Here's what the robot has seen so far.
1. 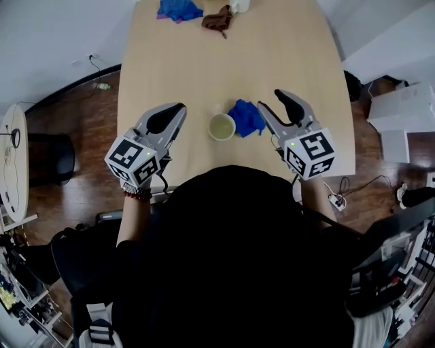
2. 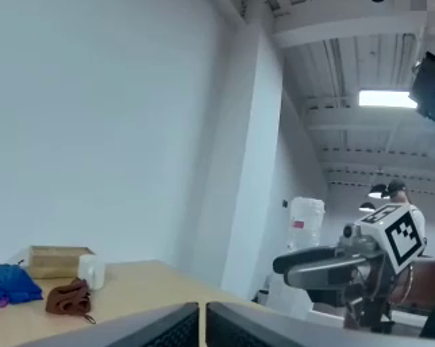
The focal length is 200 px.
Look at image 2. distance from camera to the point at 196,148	121.7 centimeters
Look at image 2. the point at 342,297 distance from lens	20.4 centimeters
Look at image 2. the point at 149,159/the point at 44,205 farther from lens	the point at 149,159
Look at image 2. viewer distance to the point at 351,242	22.9 centimeters
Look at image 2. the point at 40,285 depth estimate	40.6 centimeters
